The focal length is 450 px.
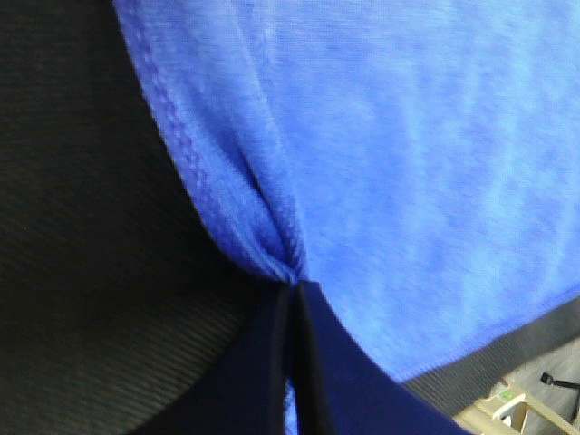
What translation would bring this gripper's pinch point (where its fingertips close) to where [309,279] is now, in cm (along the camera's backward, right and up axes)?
(-1.4, 0.6, 0.7)

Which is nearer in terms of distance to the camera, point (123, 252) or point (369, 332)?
point (123, 252)

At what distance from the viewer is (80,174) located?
0.09 meters

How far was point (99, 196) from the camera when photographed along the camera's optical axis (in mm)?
93

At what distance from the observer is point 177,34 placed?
0.308ft

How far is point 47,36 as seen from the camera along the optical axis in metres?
0.08

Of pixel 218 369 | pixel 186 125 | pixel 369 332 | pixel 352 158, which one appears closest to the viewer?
pixel 218 369

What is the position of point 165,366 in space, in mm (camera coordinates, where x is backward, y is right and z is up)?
(-115, -31, -43)

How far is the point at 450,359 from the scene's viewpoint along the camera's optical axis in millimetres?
196

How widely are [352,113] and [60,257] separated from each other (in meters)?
0.08

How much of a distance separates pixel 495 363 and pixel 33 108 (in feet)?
0.76

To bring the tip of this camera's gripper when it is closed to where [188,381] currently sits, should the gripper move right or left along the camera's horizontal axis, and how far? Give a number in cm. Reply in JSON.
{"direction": "left", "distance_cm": 2.6}

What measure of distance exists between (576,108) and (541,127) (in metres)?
0.03

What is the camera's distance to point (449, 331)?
0.19 metres

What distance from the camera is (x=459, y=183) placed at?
0.17m

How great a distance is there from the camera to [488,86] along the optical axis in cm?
15.9

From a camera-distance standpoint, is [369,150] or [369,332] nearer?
[369,150]

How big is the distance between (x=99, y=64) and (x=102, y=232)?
0.03 m

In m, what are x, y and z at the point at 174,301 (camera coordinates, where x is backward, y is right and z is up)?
(-0.111, -0.028, -0.026)

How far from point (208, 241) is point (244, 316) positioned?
27 millimetres

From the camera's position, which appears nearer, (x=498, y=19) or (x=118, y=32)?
(x=118, y=32)

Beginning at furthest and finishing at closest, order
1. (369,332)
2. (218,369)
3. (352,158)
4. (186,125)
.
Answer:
(369,332) > (352,158) > (186,125) > (218,369)

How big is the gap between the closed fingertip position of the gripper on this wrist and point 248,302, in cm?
1.2

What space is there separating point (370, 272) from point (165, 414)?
9.8 centimetres

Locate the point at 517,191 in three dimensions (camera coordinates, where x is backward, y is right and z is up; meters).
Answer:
(-0.192, 0.098, 0.003)

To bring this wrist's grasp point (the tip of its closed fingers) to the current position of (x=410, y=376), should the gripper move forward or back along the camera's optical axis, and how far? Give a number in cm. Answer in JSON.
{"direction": "forward", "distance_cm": 5.9}

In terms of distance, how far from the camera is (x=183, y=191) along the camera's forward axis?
0.10m
